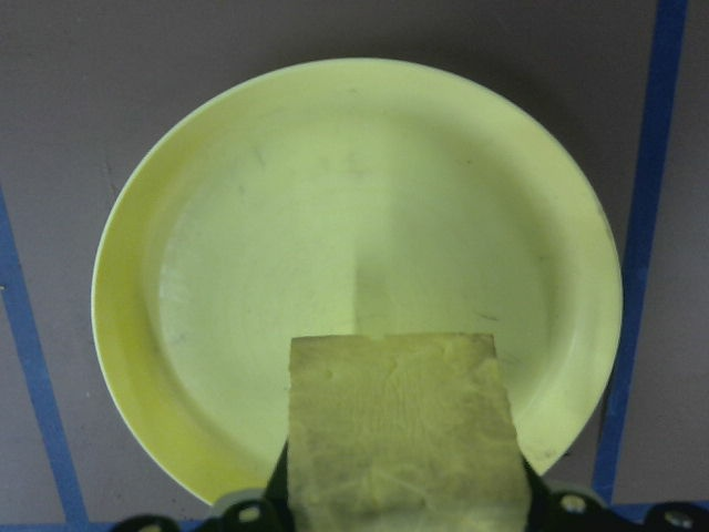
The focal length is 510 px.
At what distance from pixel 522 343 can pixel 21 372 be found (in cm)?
20.0

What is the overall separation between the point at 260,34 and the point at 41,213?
10.2 cm

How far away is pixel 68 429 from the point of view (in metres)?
0.216

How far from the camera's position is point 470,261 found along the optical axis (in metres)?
0.188

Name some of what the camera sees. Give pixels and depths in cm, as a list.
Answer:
- plate (222, 278): 19.1 cm
- block (403, 433): 12.5 cm

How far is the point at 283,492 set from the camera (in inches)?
4.71

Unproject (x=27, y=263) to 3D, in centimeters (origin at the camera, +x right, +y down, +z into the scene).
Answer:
(-12.5, -0.1, 19.2)

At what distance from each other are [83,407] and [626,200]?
229mm

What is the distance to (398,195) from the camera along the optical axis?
0.181 metres

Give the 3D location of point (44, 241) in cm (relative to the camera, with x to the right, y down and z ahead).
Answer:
(-11.6, -0.9, 18.9)

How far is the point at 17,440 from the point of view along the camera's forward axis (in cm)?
21.8

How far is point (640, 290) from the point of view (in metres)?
0.197

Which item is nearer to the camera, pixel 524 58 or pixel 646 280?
pixel 524 58

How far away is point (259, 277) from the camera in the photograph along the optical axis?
0.191 meters

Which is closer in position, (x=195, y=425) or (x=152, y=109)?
(x=152, y=109)

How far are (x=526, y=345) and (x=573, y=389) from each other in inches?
0.92

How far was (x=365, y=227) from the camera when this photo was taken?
0.185m
